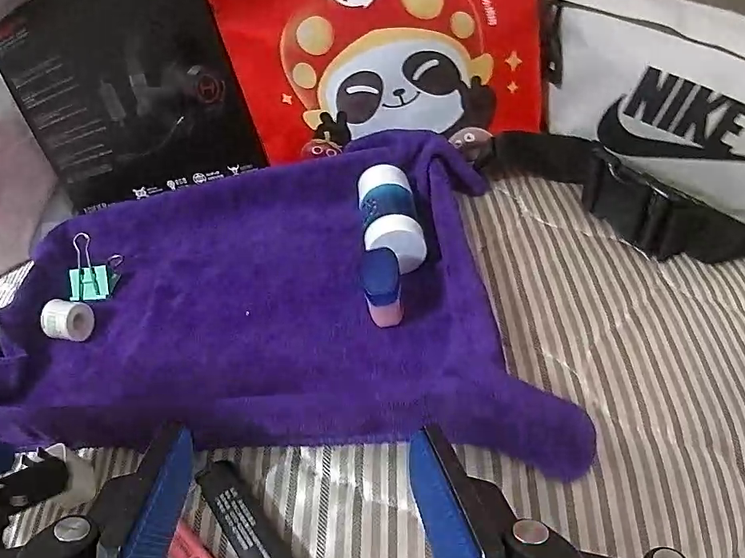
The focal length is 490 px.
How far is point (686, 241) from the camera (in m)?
0.235
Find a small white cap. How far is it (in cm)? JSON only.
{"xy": [395, 233], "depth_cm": 27.3}
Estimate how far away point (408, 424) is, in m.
0.211
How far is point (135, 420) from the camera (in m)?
0.236
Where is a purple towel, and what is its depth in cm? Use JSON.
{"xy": [235, 326], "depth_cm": 30.5}
